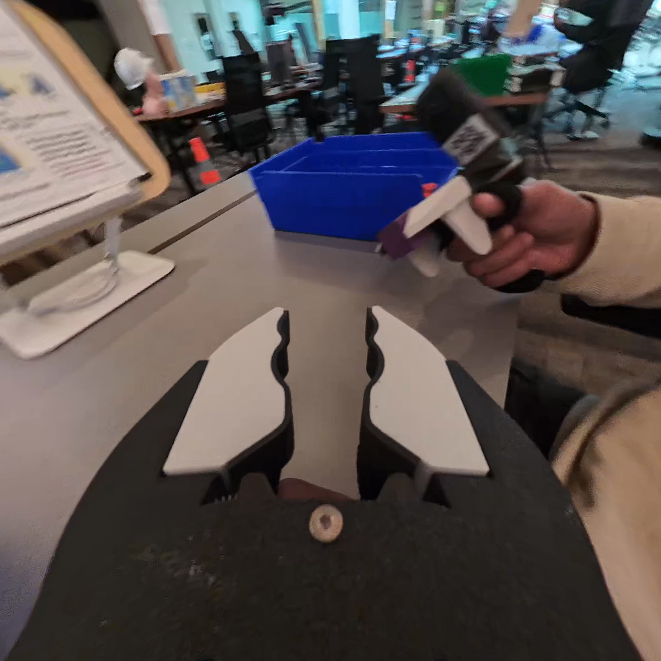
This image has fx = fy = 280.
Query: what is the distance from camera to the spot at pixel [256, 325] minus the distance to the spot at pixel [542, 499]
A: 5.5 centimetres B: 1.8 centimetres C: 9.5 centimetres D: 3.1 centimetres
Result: A: 5.5 centimetres
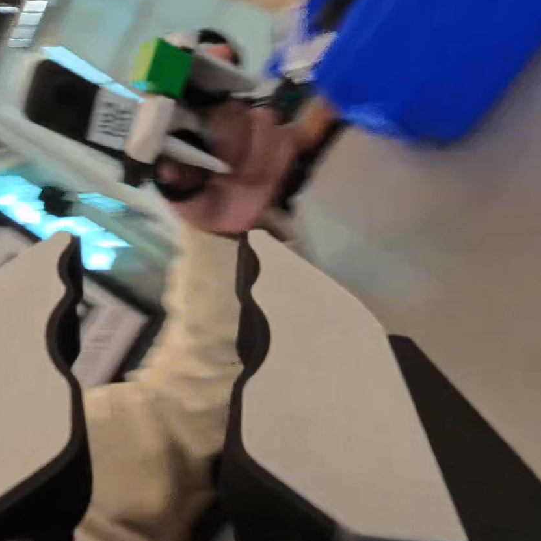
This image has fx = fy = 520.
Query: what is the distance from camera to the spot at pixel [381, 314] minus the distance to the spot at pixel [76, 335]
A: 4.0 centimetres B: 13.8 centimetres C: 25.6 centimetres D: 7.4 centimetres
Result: C: 25.6 centimetres
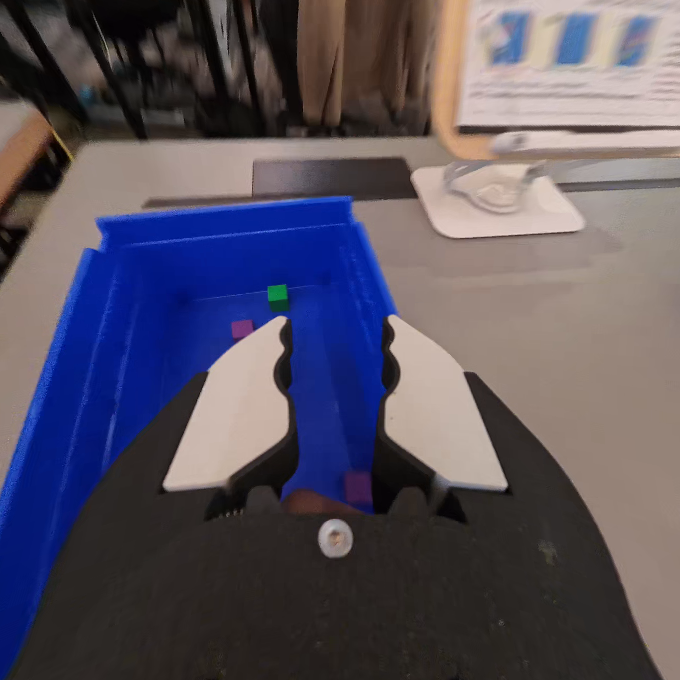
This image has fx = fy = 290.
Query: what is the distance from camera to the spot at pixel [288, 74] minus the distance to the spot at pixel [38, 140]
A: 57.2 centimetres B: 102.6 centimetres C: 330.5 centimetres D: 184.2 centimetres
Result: B: 102.6 centimetres
